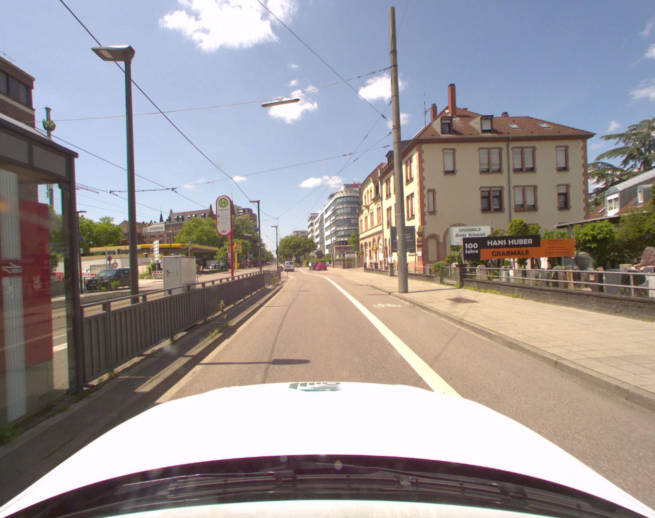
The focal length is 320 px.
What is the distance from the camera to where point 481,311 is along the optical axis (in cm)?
847

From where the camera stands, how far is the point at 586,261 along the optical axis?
15.7 meters

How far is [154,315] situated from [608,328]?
7.92m

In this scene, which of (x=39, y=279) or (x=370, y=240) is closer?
(x=39, y=279)

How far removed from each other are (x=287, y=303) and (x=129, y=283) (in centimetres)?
714

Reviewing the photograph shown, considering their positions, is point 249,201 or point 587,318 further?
point 249,201

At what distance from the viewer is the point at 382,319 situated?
27.0ft

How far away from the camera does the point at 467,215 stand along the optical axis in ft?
91.2

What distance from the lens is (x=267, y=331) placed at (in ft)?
22.7

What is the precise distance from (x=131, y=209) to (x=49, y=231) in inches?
68.0

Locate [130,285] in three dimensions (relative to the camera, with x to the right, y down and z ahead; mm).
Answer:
(-2964, 389, 4599)

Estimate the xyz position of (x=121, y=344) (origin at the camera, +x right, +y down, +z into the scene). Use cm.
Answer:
(-273, 112, 405)

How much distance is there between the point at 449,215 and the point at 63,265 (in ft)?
92.1

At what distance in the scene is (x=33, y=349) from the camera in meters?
2.80

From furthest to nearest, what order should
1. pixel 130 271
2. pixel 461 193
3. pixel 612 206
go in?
pixel 612 206 > pixel 461 193 > pixel 130 271

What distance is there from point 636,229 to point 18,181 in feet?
69.9

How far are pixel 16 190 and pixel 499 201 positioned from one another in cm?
3187

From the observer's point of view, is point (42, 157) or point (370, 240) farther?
point (370, 240)

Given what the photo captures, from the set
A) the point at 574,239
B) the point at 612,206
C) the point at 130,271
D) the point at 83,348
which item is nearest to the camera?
the point at 83,348

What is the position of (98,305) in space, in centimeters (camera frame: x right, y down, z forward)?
(-278, 55, 369)

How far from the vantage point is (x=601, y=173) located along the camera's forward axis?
6228cm

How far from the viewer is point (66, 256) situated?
3.25 metres

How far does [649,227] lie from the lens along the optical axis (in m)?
15.2
